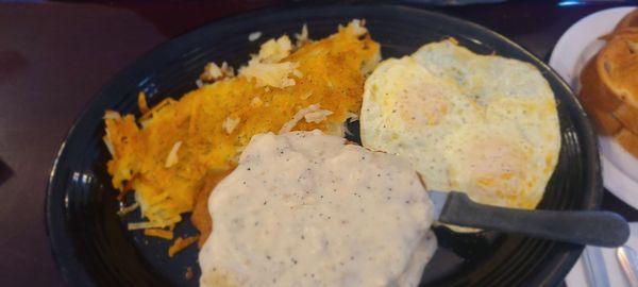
* **measured depth of the metal utensil at pixel x=534, y=220:** 407 millimeters
* **the breakfast food on plate at pixel x=234, y=118 z distance from camera:** 452 millimeters
* **how much farther pixel x=134, y=146 is than pixel x=378, y=174:** 82 millimeters
* **distance camera to pixel x=371, y=212:** 396 millimeters
* **lens-to-pixel x=506, y=125 distance:** 464 millimeters
* **the fried egg at pixel x=465, y=122 → pixel x=506, y=125 length:** 27 millimeters
* **the fried egg camera range:** 459 millimeters
